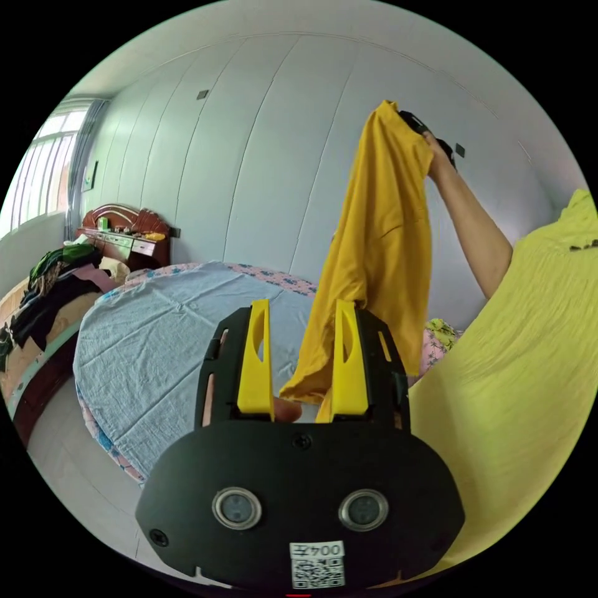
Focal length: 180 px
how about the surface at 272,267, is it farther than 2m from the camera no
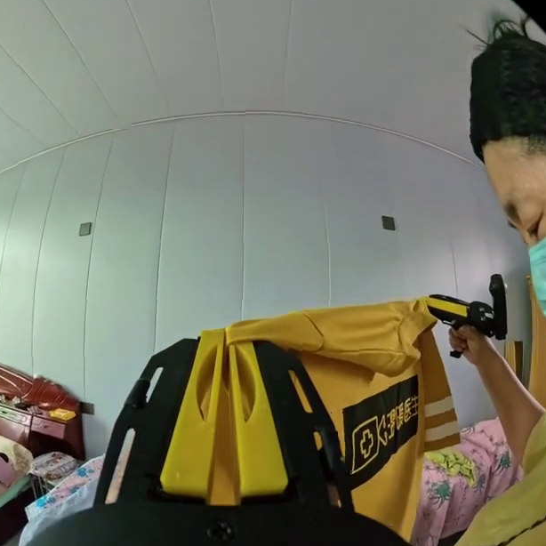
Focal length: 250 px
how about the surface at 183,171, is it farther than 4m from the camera no
